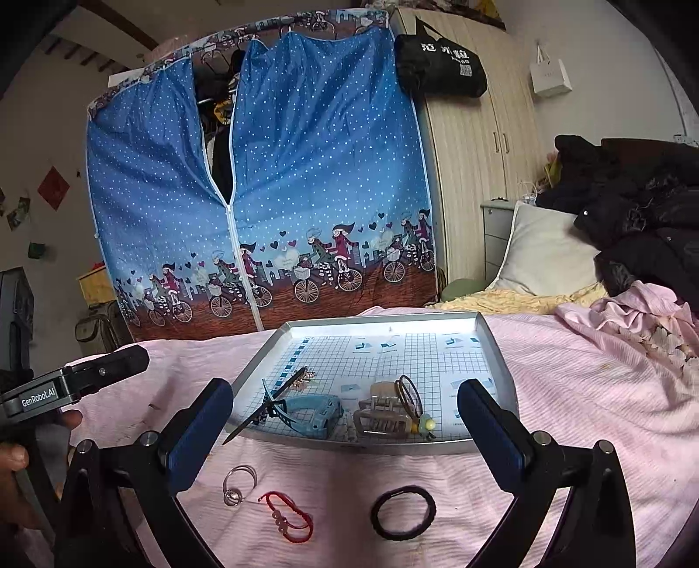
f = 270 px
Query: What is the range offset of the spot at pixel (321,121) behind the spot at pixel (212,462)? A rough figure will do. Reply in plain English.
Result: With the spot at pixel (212,462) set to zero depth, the spot at pixel (321,121) sits at 58 cm.
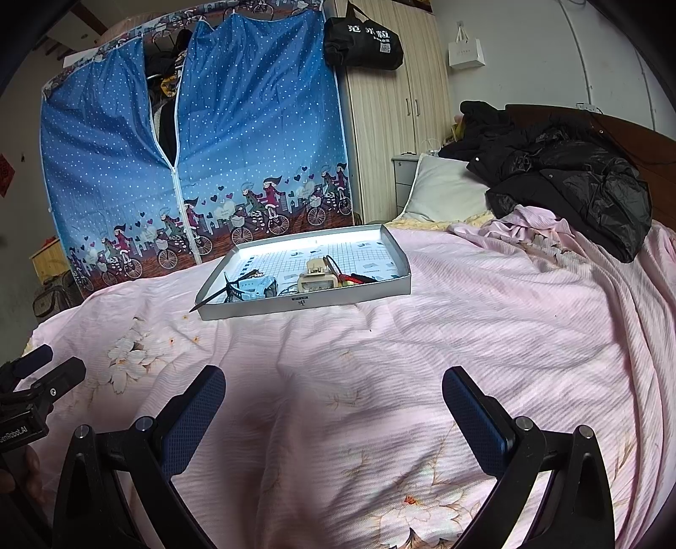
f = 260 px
Query: What is the range offset of the spot at pixel (439,148) behind the spot at pixel (278,370)? A rough figure will do. Reply in plain English.
Result: With the spot at pixel (278,370) set to zero depth, the spot at pixel (439,148) sits at 96 cm.
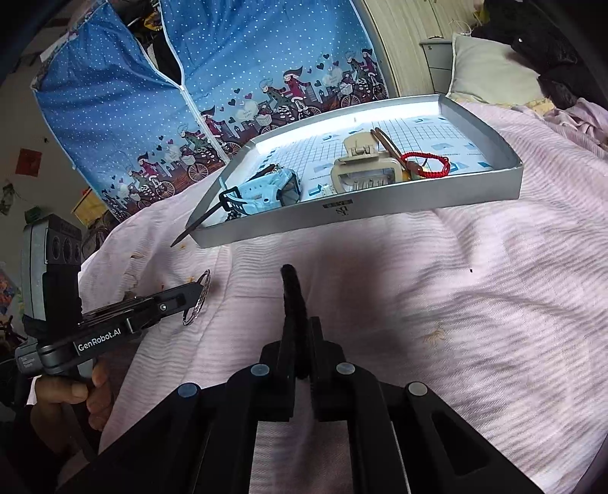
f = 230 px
Query: What is the range offset of the spot at pixel (179,126) behind the spot at pixel (208,418)? A rough figure will do. Reply in plain English.
Result: With the spot at pixel (208,418) set to zero depth, the spot at pixel (179,126) sits at 68 cm.
